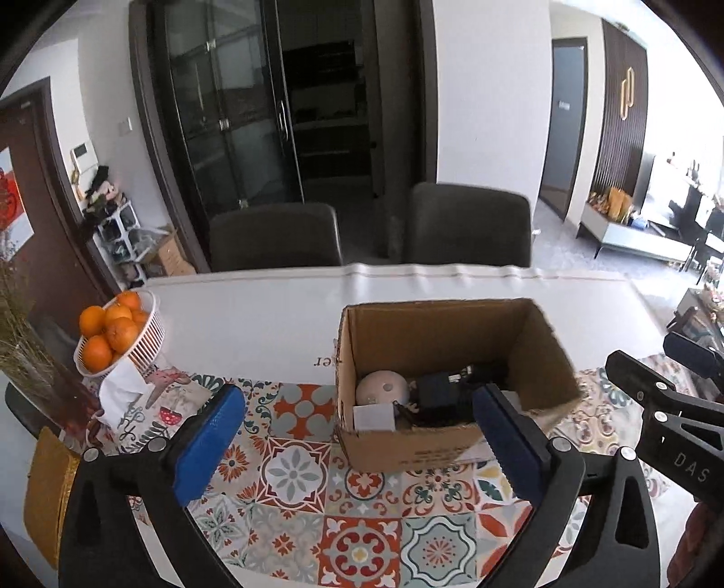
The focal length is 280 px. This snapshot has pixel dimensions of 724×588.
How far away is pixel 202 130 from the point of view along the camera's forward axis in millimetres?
1141

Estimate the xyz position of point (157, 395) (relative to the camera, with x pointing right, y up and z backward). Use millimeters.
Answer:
(-306, -132, -326)

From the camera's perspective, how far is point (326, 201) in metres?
2.662

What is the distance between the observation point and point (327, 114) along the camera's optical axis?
2.658 m

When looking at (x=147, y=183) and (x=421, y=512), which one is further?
(x=147, y=183)

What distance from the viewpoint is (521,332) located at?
321 millimetres

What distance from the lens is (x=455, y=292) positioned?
536 mm

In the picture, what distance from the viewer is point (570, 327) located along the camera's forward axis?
438mm

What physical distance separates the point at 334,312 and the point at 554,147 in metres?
3.764

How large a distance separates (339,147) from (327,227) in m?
2.726

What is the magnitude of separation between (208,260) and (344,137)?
2.058 meters

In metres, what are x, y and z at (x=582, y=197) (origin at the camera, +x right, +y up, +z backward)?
(2.151, 1.060, -1.878)

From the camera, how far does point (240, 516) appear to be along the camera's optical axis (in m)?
0.261

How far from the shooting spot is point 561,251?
6.298 feet

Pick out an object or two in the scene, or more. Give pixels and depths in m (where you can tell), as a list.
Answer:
- small white box (373, 417): 0.312 m
- tissue pack (122, 394)
- open cardboard box (435, 330): 0.329 m
- colourful tiled mat (362, 520): 0.261 m

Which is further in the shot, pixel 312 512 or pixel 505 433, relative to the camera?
pixel 312 512

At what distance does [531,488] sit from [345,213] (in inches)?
99.71

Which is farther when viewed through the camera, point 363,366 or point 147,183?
point 147,183
